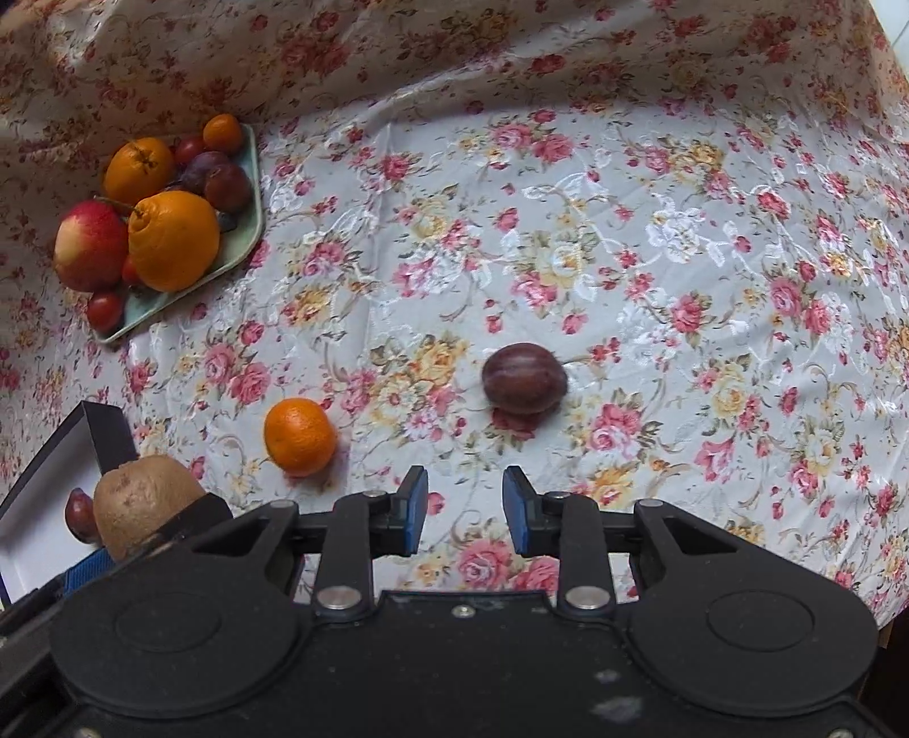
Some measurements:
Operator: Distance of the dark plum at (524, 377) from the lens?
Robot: 19.2 centimeters.
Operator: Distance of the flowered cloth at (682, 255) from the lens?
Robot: 22.5 centimeters.
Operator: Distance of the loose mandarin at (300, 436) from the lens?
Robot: 19.0 centimeters.
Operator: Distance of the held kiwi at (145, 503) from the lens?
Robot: 13.4 centimeters.
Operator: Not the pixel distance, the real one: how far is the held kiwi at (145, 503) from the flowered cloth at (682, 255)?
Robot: 30.7 centimeters.
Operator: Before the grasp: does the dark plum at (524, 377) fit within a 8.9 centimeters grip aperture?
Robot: Yes.
